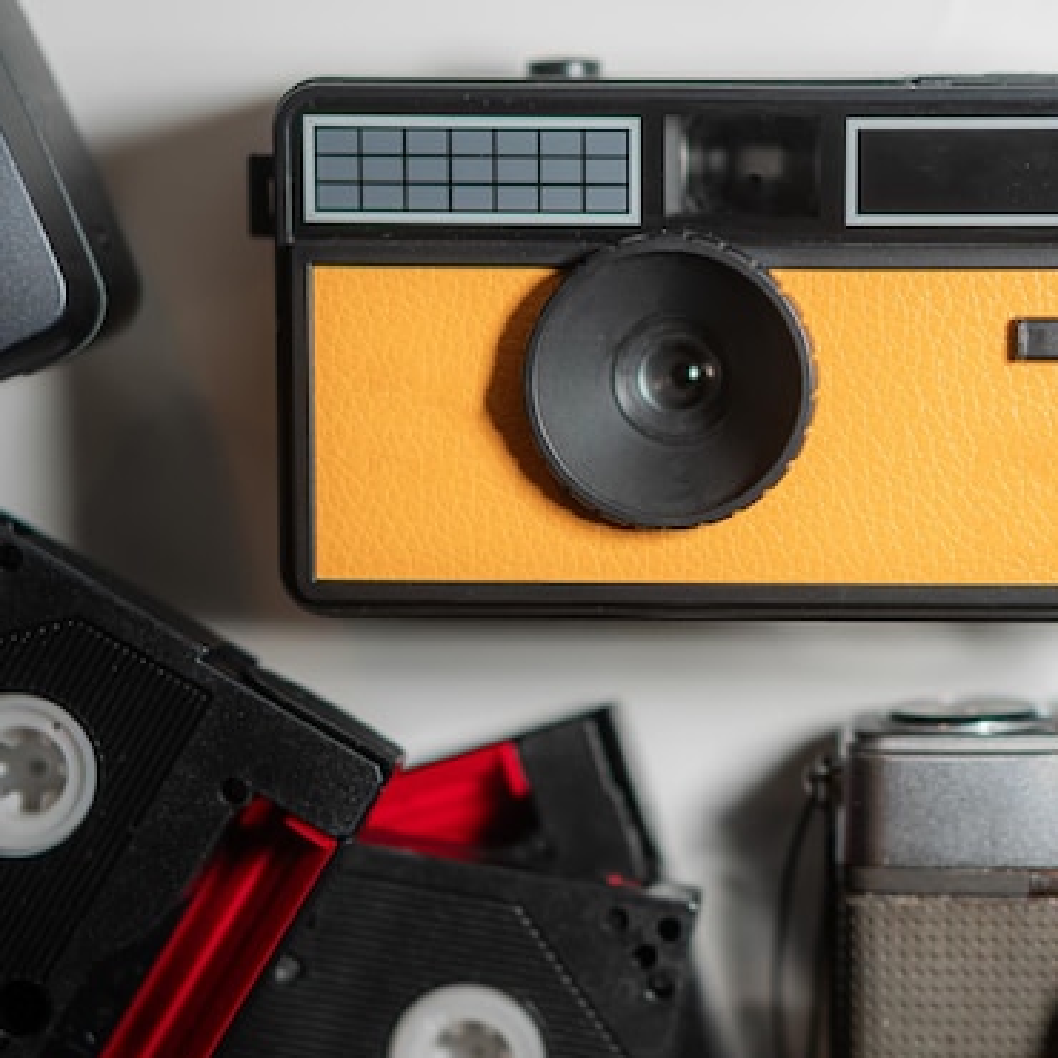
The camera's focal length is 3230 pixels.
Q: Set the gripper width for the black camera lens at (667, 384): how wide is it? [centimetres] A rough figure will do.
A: 4 centimetres.
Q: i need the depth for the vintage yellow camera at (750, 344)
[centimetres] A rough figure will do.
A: 40 centimetres.
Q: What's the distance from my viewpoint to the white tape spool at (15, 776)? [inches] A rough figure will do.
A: 16 inches.
